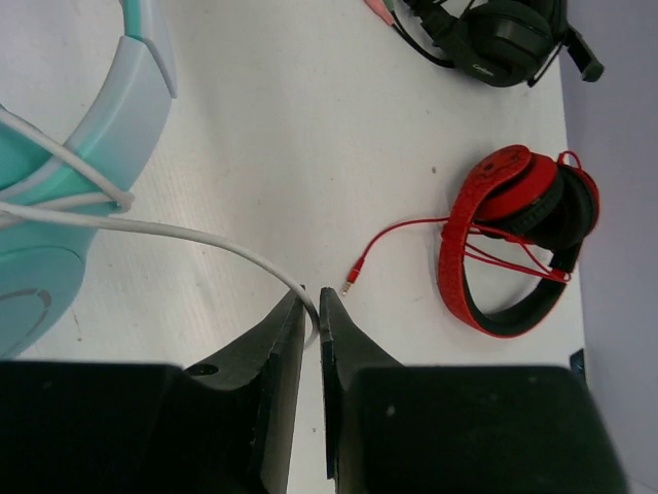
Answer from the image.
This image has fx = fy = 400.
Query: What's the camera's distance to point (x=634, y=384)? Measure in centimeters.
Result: 50.2
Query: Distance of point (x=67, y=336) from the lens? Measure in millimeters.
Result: 264
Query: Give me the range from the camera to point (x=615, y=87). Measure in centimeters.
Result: 43.9
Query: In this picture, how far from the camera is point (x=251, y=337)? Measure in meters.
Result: 0.096
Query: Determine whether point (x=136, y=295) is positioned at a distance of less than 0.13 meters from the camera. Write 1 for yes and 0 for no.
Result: 0
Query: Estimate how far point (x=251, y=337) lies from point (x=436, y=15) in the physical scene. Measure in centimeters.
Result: 34.9
